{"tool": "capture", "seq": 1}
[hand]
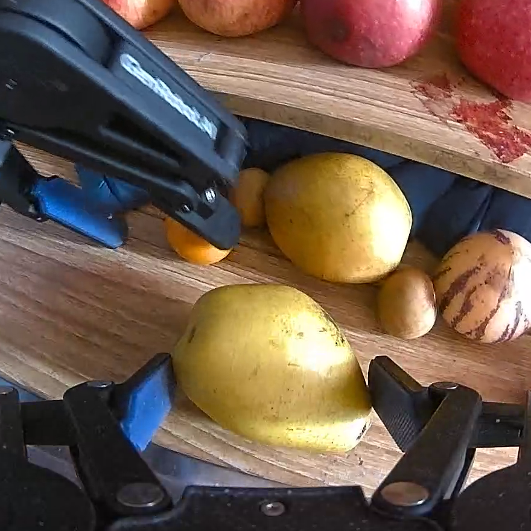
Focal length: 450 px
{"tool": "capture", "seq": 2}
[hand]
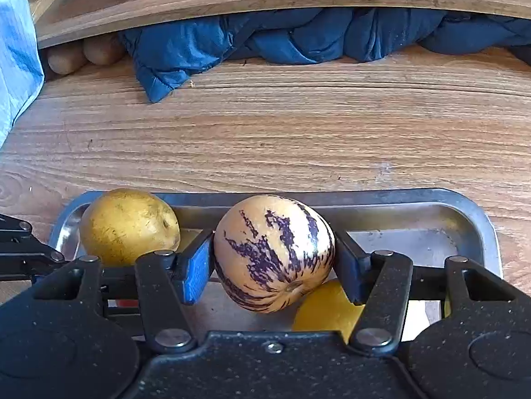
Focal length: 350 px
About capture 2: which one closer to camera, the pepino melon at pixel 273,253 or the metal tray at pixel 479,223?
Between the pepino melon at pixel 273,253 and the metal tray at pixel 479,223, the one closer to the camera is the pepino melon.
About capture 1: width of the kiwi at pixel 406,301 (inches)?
The kiwi at pixel 406,301 has a width of 1.0 inches.
